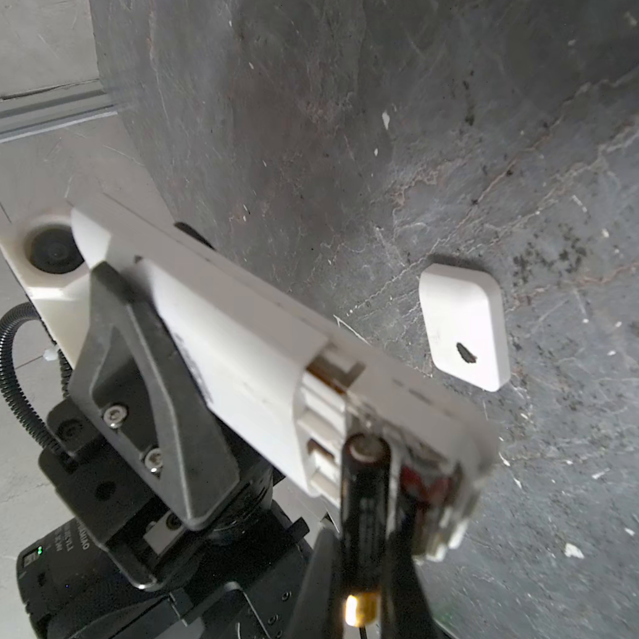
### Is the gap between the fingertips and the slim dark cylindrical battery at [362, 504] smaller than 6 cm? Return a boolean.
True

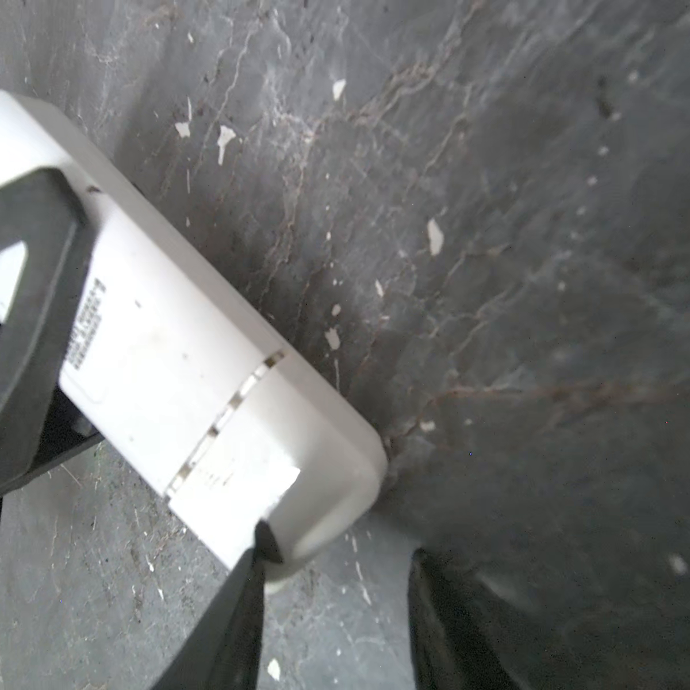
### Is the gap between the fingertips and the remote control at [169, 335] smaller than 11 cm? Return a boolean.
True

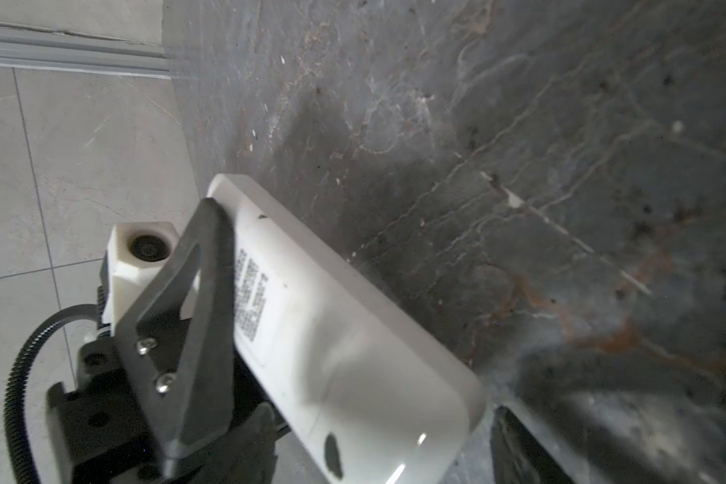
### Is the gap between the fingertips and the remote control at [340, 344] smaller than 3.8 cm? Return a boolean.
True

